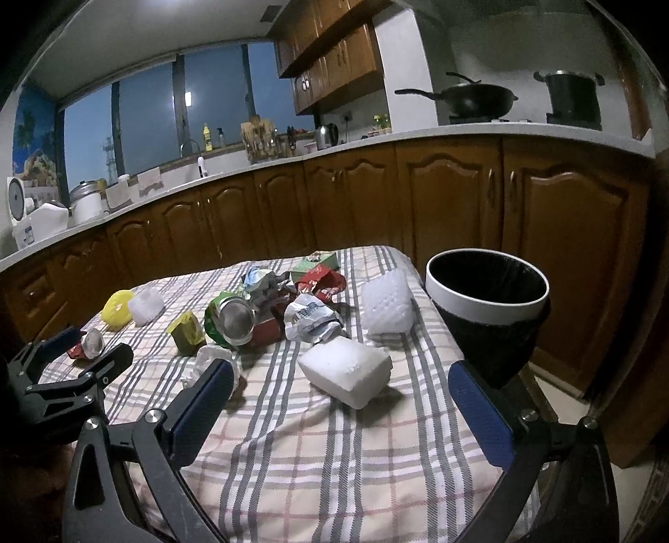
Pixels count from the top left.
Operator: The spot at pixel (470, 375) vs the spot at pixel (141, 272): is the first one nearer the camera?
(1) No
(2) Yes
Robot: (2)
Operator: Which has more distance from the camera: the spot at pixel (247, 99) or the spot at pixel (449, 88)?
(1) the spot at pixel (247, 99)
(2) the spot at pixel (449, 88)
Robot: (1)
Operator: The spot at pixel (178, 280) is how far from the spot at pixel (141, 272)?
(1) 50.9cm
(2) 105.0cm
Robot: (2)
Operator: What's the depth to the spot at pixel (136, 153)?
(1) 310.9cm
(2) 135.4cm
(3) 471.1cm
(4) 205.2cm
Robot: (2)
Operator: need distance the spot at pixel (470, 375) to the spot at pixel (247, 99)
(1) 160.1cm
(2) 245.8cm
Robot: (2)
